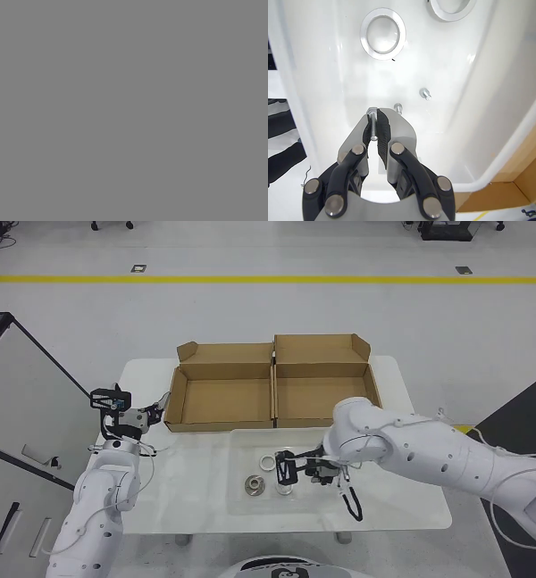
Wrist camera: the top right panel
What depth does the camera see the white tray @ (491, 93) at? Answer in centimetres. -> 20.9 cm
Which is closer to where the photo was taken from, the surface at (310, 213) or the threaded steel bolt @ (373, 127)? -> The surface at (310, 213)
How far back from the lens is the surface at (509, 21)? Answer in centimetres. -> 16.1 cm
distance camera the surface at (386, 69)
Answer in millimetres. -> 170 mm
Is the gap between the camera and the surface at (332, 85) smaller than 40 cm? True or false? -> True
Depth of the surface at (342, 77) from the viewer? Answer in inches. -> 6.6 in
